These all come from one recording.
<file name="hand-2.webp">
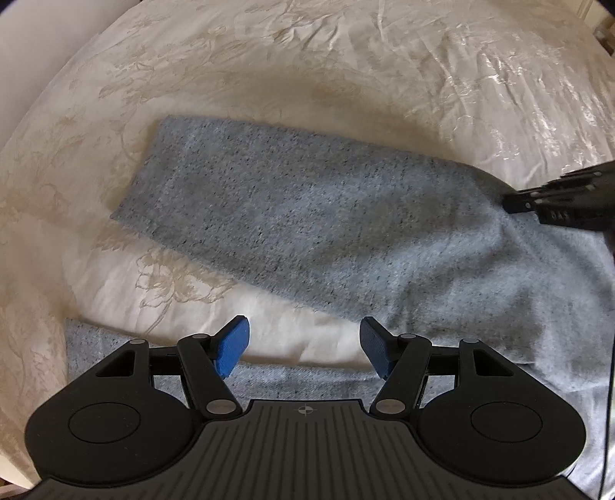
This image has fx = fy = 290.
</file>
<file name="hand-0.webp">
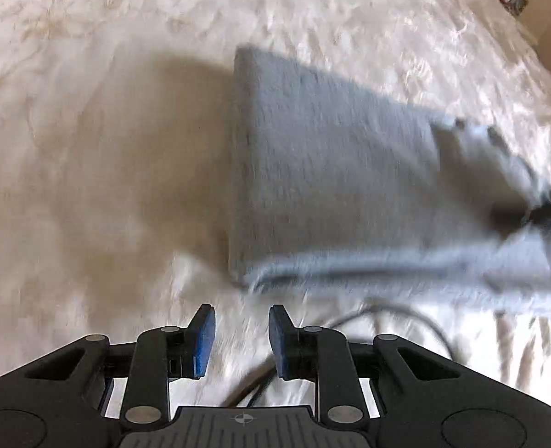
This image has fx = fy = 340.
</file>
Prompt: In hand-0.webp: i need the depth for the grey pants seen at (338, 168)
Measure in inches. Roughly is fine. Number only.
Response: 7

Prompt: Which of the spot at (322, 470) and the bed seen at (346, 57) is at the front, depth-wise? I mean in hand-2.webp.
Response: spot at (322, 470)

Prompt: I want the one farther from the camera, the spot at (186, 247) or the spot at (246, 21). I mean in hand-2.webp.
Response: spot at (246, 21)

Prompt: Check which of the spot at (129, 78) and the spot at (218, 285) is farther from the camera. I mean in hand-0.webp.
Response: spot at (129, 78)

